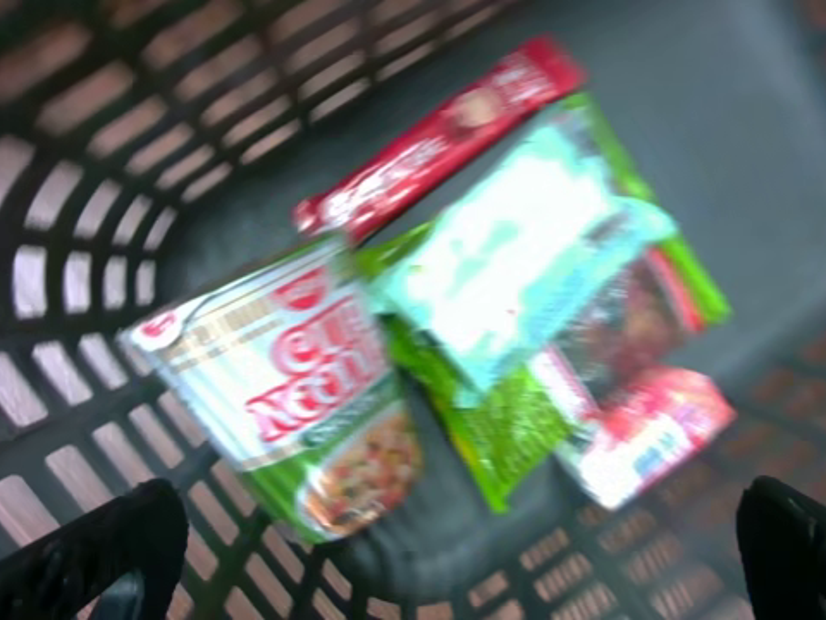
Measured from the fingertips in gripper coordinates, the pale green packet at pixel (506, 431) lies 2.1 cm to the right, 9.8 cm down and 14.6 cm forward.
